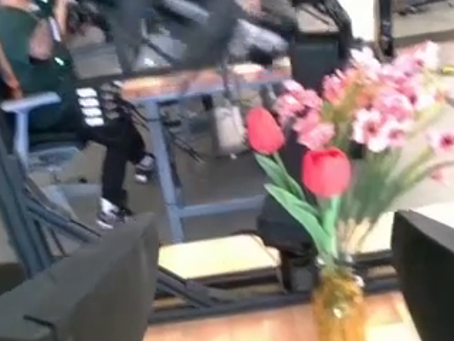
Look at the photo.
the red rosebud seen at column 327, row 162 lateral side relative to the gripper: Right
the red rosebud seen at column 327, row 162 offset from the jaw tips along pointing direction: 30 cm
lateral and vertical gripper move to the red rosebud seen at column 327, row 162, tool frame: Right 8 cm and down 10 cm
